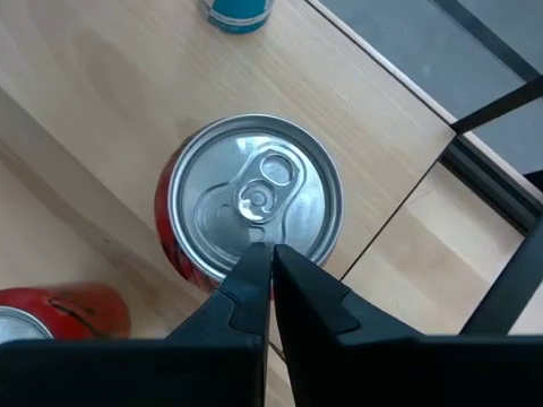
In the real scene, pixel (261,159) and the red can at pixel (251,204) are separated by 1.6 cm, point to point.
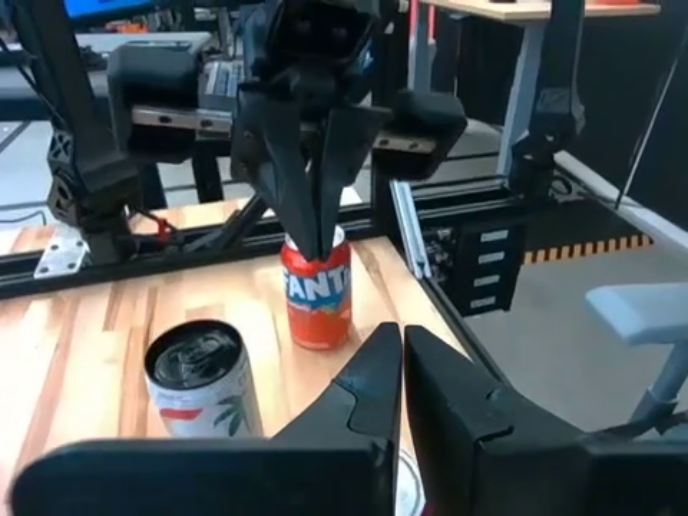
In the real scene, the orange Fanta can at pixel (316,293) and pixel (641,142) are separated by 247.7 cm, point to point.
